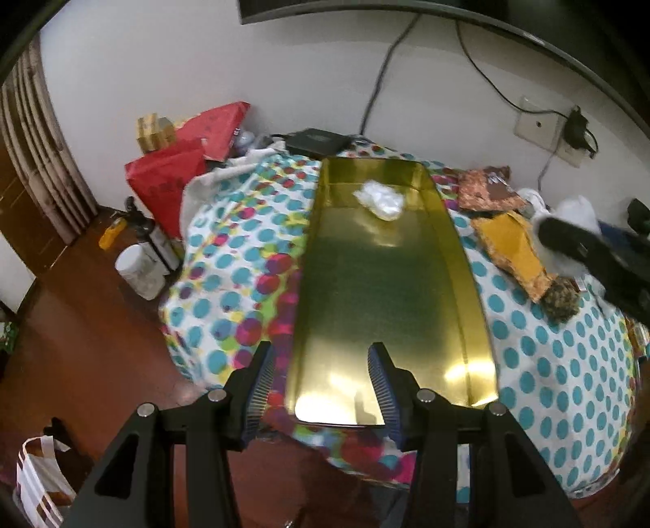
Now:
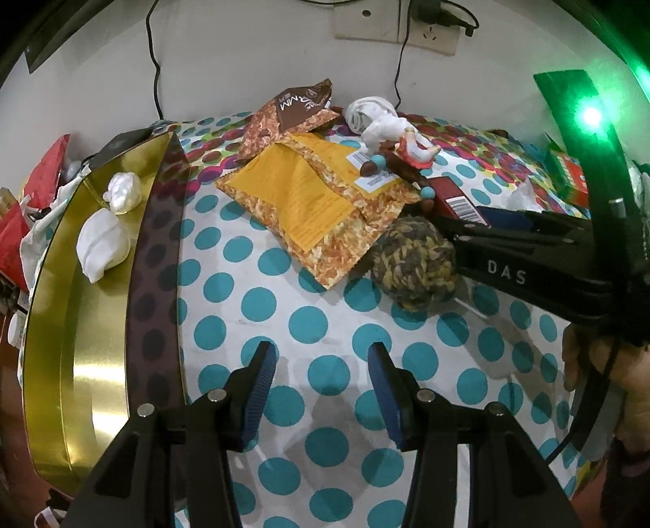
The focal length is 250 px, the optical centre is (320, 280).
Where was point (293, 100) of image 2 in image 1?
[499, 180]
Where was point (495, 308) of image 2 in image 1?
[583, 334]
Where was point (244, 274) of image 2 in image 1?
[486, 285]
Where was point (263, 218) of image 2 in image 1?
[492, 255]
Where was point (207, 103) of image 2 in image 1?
[410, 141]
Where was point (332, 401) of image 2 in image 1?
[529, 359]
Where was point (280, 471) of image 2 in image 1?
[508, 395]
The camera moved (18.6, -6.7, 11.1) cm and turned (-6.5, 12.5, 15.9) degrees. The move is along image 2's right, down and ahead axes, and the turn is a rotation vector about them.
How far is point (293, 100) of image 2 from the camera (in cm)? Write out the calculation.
Same point in image 1: (499, 180)
Lens distortion: too large to triangulate
Depth by eye ≈ 21.5 cm
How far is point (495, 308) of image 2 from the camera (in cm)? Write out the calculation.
Same point in image 1: (583, 334)
Lens distortion: too large to triangulate
Depth by eye ≈ 15.3 cm
